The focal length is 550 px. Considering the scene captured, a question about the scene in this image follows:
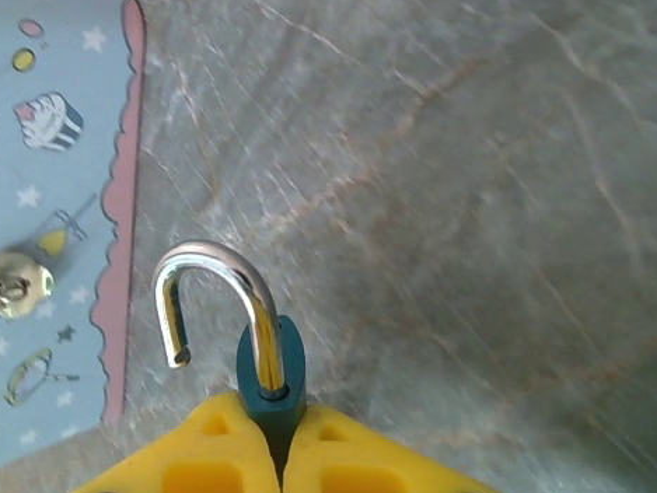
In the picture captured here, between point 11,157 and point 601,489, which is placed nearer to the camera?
point 601,489

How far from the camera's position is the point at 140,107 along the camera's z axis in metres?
0.168

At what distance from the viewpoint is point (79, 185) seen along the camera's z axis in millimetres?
163

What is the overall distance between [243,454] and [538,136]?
0.207 ft

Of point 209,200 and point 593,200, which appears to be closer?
point 593,200

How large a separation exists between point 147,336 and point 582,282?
0.153m

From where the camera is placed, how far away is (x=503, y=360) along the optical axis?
97mm

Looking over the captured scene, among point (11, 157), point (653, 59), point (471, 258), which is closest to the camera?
point (653, 59)

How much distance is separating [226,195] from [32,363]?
0.096 m

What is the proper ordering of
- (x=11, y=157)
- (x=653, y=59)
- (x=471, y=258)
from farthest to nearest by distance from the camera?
(x=11, y=157)
(x=471, y=258)
(x=653, y=59)

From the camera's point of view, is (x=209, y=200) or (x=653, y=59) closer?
(x=653, y=59)

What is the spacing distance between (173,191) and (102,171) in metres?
0.025

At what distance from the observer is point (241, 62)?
0.426 ft

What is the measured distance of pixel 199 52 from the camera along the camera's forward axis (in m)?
0.141

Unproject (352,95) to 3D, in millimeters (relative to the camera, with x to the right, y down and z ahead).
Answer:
(5, -30, 109)

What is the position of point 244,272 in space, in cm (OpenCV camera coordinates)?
(-1.2, 0.4, 7.9)

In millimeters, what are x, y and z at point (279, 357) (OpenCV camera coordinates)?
(-8, 17, 86)

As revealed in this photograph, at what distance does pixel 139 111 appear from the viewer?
168 millimetres

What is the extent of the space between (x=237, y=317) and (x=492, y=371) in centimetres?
7.5

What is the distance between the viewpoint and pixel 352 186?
0.113m

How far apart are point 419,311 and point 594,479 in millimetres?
38

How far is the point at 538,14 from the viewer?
0.081 m

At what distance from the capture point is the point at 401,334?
0.111 m
